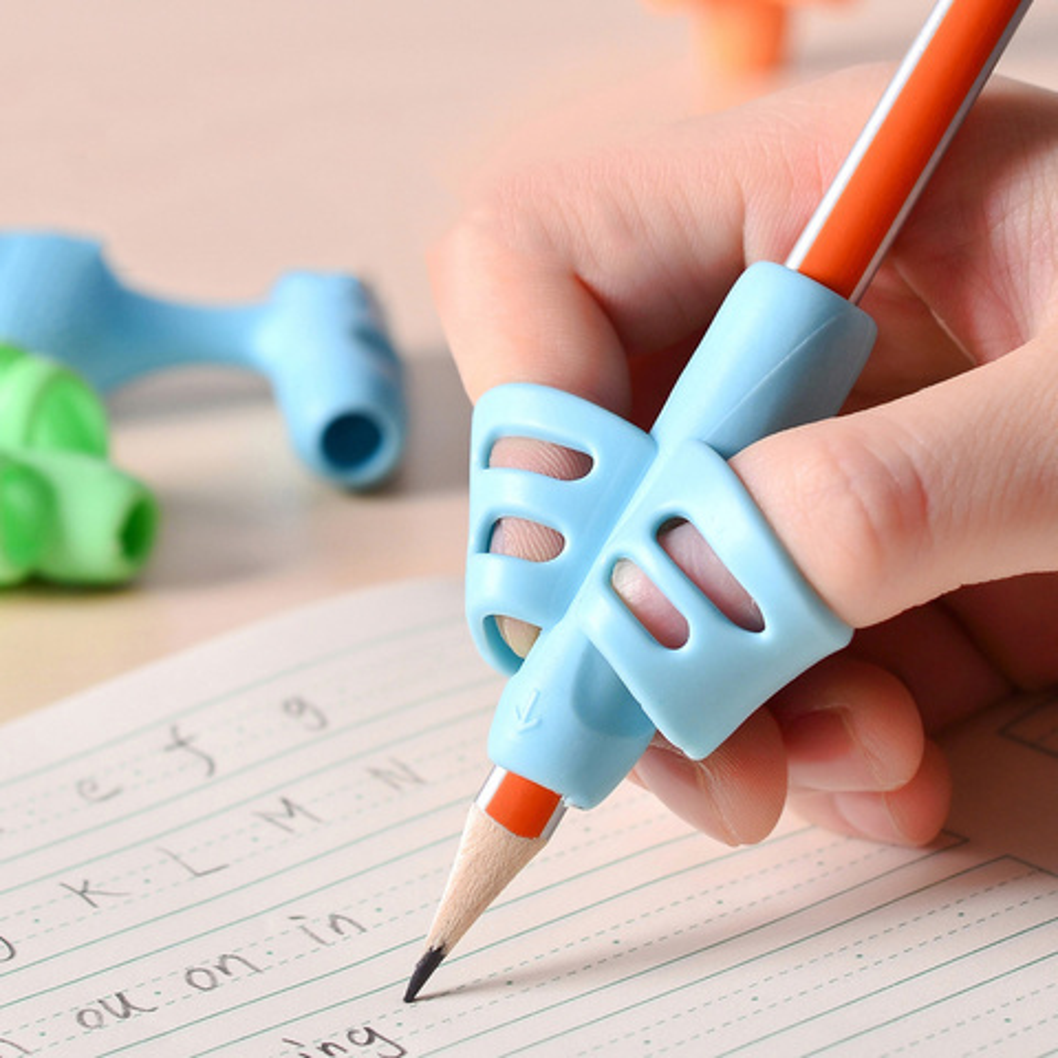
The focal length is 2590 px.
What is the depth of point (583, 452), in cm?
24.9
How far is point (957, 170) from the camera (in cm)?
26.7
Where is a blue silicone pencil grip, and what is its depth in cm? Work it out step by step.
Position in the image: (622, 521)
Opposite edges: (534, 776), (799, 274)
Apparent span = sqrt((799 - 534)**2 + (776 - 274)**2) = 568 px
Real span ~ 5.2 cm
Depth = focal length * real span / apparent span = 2590 * 5.2 / 568 = 23.7 cm
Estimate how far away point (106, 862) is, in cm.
26.9
